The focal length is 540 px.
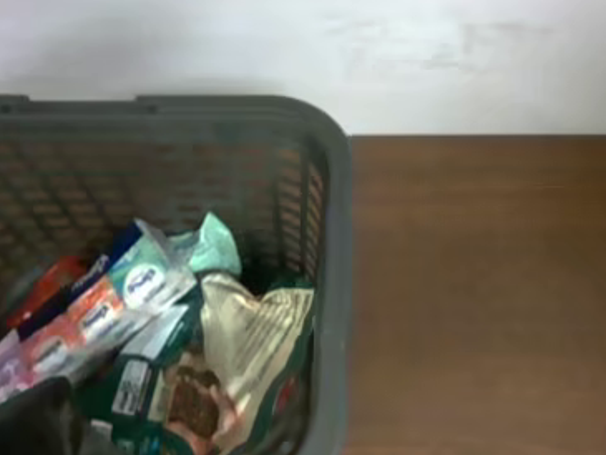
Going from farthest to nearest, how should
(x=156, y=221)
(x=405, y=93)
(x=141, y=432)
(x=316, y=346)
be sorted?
(x=405, y=93)
(x=156, y=221)
(x=141, y=432)
(x=316, y=346)

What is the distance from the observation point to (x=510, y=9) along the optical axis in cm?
56.3

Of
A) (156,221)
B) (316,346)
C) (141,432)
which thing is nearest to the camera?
(316,346)

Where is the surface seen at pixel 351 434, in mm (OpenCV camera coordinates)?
(51, 214, 565)

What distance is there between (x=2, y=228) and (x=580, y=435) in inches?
25.10

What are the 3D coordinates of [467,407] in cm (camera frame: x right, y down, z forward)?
(17.6, 19.2, 56.7)

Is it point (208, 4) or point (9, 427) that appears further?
point (208, 4)

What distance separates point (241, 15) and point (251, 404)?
0.408 m

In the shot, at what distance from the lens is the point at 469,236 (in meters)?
0.669

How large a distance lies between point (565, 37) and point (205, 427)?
1.831 feet

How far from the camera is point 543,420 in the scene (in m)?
0.554

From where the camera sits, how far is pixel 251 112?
430mm

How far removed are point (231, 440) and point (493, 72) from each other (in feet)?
1.669

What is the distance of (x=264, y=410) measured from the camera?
17.45 inches

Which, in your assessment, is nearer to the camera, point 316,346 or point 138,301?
point 316,346

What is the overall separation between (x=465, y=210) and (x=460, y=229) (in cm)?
3.1

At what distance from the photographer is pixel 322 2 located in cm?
57.4

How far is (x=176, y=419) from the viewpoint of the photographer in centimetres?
46.1

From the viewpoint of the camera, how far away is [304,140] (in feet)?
1.397

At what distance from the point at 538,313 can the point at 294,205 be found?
330 mm

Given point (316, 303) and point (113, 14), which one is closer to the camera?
point (316, 303)

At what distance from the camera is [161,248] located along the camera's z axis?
0.516m

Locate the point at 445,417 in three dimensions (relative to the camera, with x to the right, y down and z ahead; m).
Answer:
(0.152, 0.200, 0.565)
